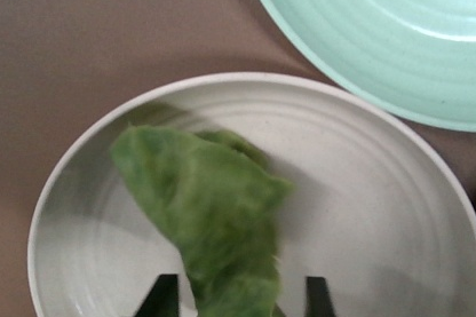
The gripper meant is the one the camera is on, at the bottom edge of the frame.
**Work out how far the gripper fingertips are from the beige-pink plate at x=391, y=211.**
3.0 inches.

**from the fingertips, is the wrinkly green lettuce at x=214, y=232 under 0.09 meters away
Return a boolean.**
True

